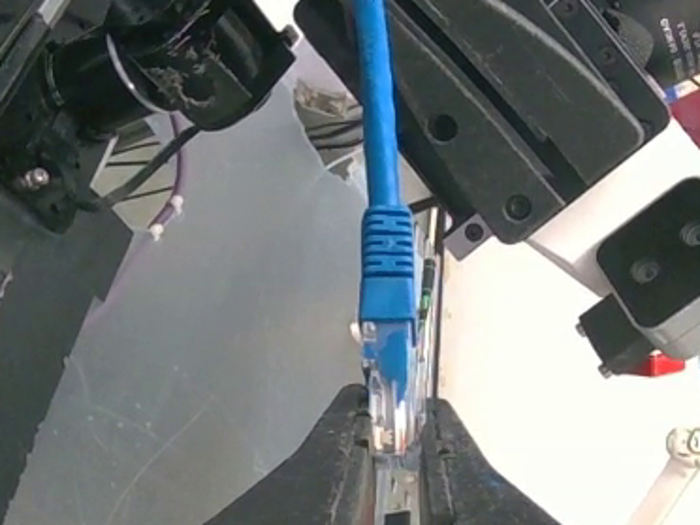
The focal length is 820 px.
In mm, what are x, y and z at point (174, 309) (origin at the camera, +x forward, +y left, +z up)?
(585, 123, -34)

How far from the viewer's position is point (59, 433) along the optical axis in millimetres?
464

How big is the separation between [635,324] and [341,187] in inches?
26.42

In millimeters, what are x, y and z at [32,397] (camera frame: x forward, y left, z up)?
(455, 173, -75)

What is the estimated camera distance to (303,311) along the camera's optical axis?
74.6cm

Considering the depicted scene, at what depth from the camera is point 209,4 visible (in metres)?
0.459

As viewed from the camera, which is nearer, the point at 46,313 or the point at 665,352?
the point at 665,352

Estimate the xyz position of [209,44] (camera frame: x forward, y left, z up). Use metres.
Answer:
(0.465, 0.077, 0.120)

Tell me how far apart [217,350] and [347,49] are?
401mm

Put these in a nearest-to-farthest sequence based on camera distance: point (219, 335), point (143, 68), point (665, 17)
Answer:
point (665, 17)
point (143, 68)
point (219, 335)

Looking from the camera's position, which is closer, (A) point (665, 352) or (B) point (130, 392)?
(A) point (665, 352)

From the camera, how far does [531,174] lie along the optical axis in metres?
0.227

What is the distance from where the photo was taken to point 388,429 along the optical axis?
12.7 centimetres

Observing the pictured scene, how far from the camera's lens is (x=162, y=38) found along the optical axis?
0.459 m

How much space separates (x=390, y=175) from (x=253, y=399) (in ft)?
1.697

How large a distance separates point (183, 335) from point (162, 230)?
78 millimetres

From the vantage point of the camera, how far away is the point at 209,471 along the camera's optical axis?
22.40 inches

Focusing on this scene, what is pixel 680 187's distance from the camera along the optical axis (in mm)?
240

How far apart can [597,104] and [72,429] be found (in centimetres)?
36.7

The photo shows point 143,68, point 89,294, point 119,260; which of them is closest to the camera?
point 143,68

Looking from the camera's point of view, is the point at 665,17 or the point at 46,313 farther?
the point at 46,313

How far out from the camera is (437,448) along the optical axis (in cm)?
10.8
